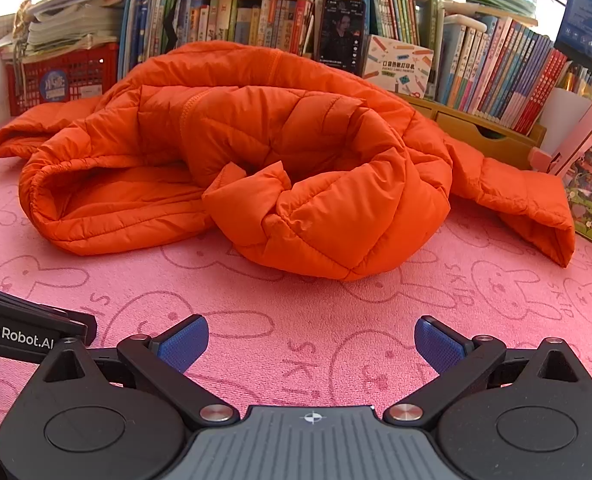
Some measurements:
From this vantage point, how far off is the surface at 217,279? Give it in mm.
The estimated depth of the surface at 217,279 from the camera is 220 millimeters.
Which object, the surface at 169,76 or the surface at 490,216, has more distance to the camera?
Comparing how far the surface at 169,76 and the surface at 490,216 are from the camera, the farther is the surface at 490,216.
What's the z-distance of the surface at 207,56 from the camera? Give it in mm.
The estimated depth of the surface at 207,56 from the camera is 294 millimeters.
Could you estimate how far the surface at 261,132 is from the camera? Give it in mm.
The surface at 261,132 has a depth from the camera of 252 millimeters.
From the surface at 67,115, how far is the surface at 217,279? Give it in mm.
Measured in 3D, the distance from the surface at 67,115 to the surface at 217,279 is 334 millimeters.
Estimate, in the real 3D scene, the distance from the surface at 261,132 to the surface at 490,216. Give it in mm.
The vector from the surface at 261,132 to the surface at 490,216 has a length of 309 millimeters.
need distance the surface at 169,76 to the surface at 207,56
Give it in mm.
Straight-line distance, the surface at 169,76 to the surface at 207,56: 45 millimeters.
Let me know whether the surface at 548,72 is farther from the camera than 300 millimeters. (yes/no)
yes
